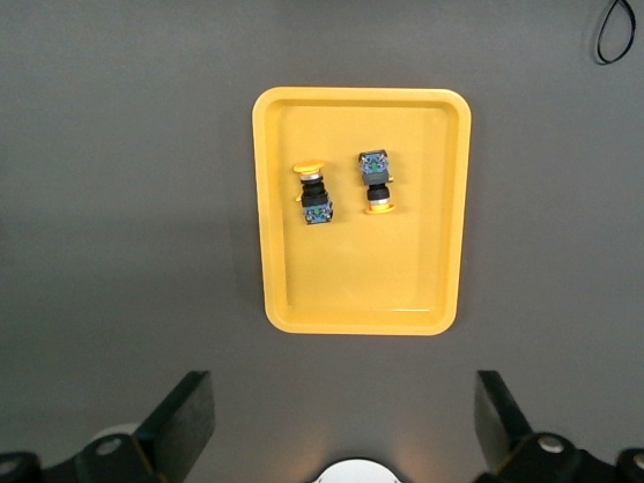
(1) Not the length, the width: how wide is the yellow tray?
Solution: ~10.5 inches
